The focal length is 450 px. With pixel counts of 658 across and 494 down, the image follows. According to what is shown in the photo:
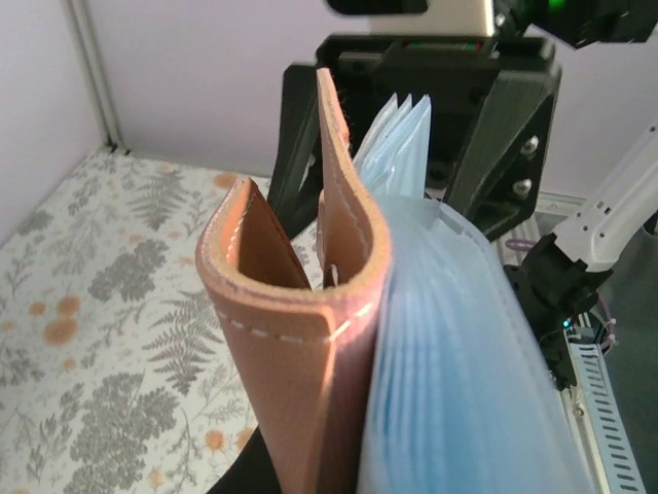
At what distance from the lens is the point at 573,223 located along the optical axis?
526 mm

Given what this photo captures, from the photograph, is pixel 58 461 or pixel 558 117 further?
pixel 558 117

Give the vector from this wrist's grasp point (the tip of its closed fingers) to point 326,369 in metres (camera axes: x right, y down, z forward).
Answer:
(-0.001, -0.018, -0.037)

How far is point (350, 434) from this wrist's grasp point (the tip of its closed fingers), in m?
0.029

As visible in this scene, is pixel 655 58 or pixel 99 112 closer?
pixel 655 58

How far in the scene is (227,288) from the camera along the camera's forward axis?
0.056 m

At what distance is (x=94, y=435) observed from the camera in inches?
18.69

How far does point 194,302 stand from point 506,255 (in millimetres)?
489

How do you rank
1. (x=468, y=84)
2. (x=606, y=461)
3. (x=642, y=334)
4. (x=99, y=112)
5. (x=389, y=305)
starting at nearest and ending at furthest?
1. (x=389, y=305)
2. (x=468, y=84)
3. (x=606, y=461)
4. (x=642, y=334)
5. (x=99, y=112)

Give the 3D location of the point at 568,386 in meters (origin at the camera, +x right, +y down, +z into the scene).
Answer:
(0.301, 0.176, 0.563)

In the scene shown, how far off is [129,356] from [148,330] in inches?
1.59

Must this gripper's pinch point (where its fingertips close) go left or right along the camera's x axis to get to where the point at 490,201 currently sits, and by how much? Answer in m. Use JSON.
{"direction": "right", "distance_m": 0.067}

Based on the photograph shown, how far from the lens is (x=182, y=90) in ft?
2.608

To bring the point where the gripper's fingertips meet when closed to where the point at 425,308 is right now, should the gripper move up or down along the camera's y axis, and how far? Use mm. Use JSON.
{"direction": "up", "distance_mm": 25}

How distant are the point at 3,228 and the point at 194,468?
1.539 feet

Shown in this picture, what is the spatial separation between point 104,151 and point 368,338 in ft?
3.015

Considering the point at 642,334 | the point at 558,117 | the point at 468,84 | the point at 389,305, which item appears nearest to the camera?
the point at 389,305

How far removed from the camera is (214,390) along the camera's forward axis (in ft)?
1.721

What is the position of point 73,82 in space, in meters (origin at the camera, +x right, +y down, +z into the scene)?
(-0.437, -0.280, 0.745)

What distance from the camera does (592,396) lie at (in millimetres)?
560

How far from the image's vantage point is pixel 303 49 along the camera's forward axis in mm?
718

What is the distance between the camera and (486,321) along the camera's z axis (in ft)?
0.220

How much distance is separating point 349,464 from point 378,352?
2.0cm

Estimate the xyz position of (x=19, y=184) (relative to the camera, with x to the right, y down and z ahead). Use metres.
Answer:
(-0.473, -0.095, 0.663)

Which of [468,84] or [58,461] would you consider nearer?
[468,84]

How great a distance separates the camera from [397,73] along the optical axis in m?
0.180

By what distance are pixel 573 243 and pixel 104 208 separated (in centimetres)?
68.6
